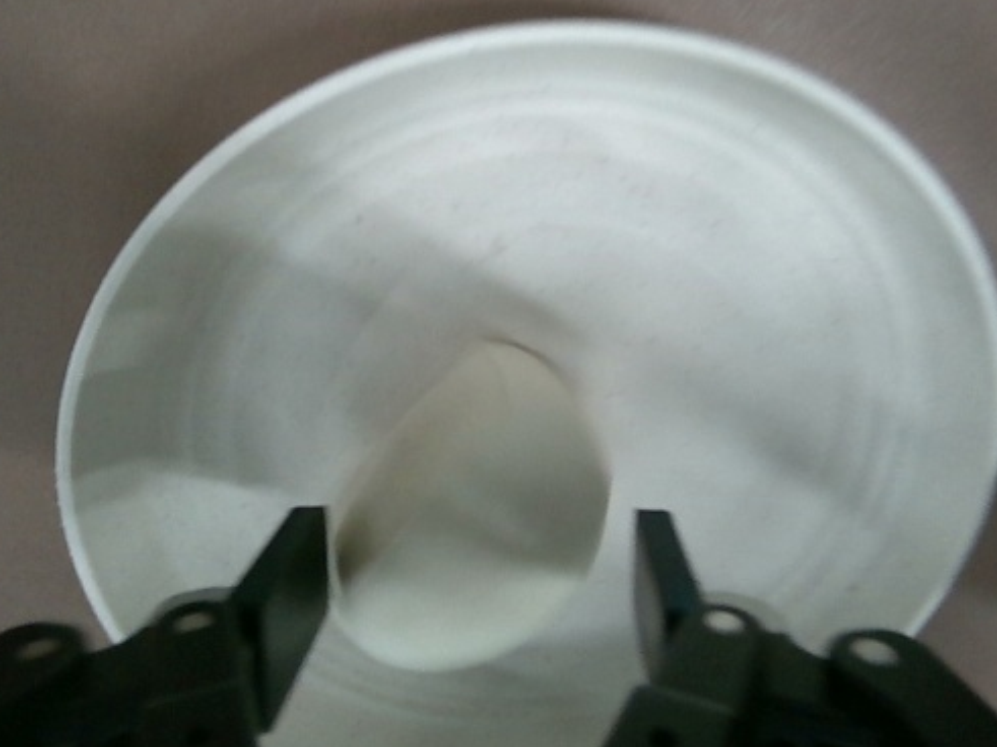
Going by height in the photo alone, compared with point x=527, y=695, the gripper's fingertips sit higher.
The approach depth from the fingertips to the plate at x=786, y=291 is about 0.9 cm.
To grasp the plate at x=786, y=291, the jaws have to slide right.
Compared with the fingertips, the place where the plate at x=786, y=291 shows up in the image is higher.
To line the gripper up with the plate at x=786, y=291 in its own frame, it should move 6.6 cm to the right and 5.9 cm up.
